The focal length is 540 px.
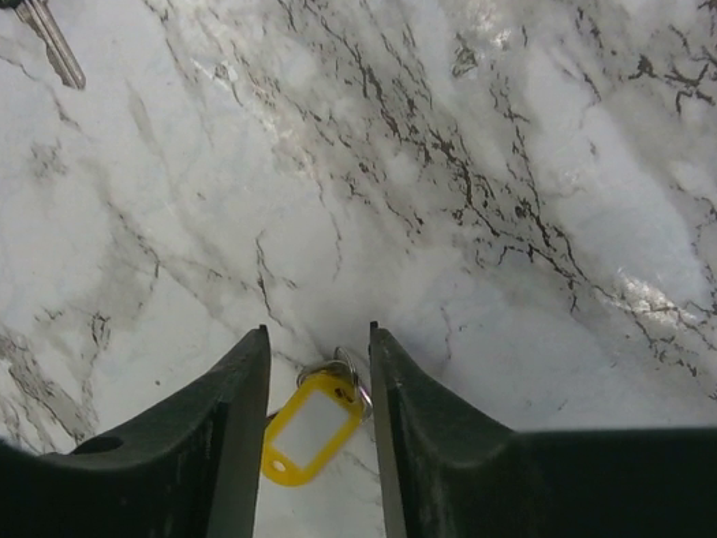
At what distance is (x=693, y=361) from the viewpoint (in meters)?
0.14

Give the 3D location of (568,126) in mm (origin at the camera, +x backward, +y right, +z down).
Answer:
(-138, 54, -36)

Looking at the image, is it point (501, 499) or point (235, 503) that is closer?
point (501, 499)

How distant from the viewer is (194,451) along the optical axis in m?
0.08

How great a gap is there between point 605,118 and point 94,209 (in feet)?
0.52

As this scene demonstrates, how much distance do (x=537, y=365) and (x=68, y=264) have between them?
161 mm

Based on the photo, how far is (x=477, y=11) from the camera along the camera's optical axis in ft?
0.45

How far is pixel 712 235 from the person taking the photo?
5.35 inches

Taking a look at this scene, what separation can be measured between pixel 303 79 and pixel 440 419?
106mm

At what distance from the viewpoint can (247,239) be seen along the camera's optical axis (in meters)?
0.17

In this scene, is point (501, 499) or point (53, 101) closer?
point (501, 499)

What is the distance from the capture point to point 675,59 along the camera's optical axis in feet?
0.42

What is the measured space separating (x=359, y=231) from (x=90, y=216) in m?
0.10

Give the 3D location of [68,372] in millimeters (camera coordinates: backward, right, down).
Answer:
(-200, -111, 39)

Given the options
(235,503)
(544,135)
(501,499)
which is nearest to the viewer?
(501,499)

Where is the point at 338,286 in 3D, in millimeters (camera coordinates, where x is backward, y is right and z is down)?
(-164, -6, 5)

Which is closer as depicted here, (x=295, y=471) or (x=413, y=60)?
(x=413, y=60)

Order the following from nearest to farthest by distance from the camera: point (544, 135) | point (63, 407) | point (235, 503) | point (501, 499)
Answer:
point (501, 499)
point (235, 503)
point (544, 135)
point (63, 407)

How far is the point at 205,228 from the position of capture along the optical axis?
0.559ft

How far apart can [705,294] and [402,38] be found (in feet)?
0.34

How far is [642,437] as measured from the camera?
34 mm

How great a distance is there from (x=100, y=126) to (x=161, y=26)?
0.127 feet

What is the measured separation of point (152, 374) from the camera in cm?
19.0
